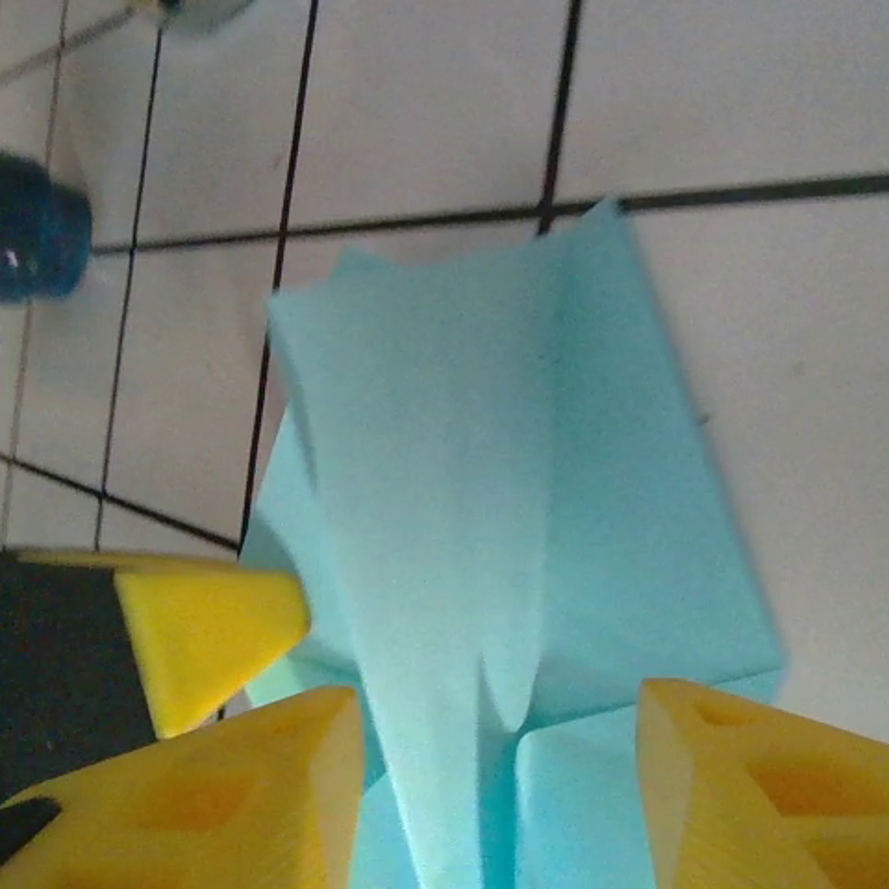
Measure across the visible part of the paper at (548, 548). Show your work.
Physical size ≈ 9.6 cm
Edges: (311, 634), (721, 487)
Size in the image = sqrt((721 - 311)^2 + (634 - 487)^2) = 436 px
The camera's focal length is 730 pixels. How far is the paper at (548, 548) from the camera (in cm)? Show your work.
Distance from the camera = focal length * physical size / size in the image = 730 * 9.6 / 436 = 16.1 cm
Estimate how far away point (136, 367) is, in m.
0.28
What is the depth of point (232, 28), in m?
0.26
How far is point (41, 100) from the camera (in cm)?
36.1
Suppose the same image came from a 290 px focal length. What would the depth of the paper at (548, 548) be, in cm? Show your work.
Distance from the camera = focal length * physical size / size in the image = 290 * 9.6 / 436 = 6.4 cm
